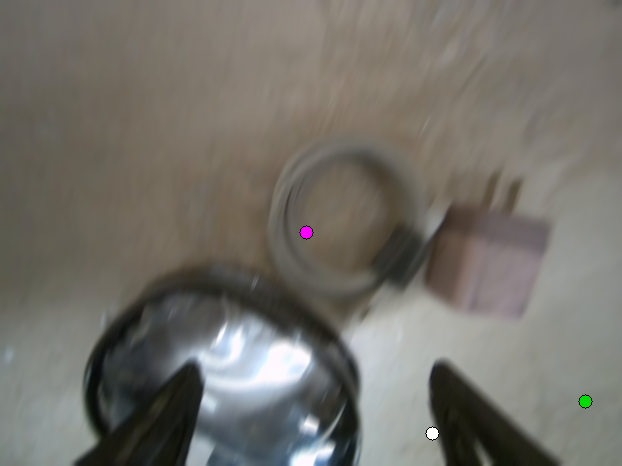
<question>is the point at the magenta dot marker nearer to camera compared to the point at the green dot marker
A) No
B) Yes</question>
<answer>B)</answer>
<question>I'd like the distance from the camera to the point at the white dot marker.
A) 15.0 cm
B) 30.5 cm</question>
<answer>A)</answer>
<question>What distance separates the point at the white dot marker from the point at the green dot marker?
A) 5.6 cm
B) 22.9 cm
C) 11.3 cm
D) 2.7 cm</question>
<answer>C)</answer>
